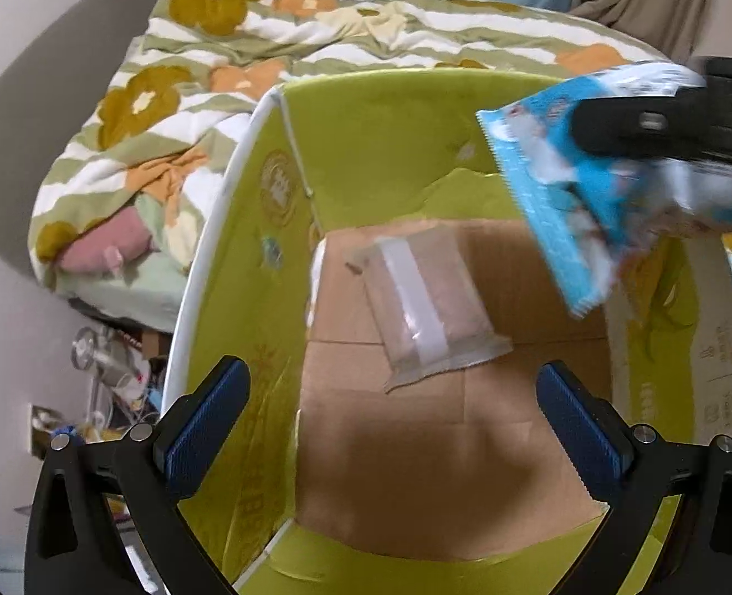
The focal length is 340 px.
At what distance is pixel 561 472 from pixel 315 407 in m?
0.175

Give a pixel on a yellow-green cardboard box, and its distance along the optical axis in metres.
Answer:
(374, 145), 0.207 metres

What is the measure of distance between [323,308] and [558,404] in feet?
0.595

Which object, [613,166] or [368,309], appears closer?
[613,166]

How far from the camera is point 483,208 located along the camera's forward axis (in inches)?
9.58

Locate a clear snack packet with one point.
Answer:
(430, 306)

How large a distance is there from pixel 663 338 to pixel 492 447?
0.422 feet

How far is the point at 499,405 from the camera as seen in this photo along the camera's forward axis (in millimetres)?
207

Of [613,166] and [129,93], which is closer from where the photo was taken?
[613,166]

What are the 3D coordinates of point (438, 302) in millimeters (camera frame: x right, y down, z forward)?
(43, 3, 200)

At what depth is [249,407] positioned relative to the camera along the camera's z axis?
0.546 ft

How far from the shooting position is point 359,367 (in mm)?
228

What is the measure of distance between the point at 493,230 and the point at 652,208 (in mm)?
167

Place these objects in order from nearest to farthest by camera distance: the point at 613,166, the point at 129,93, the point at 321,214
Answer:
the point at 613,166, the point at 321,214, the point at 129,93

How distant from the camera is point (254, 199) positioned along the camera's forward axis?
168 millimetres

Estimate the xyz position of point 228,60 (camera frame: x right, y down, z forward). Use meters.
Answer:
(-0.378, -0.601, 0.680)

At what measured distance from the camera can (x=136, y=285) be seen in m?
0.547

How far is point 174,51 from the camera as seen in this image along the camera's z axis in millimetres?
643

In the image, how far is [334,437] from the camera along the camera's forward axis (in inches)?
8.38
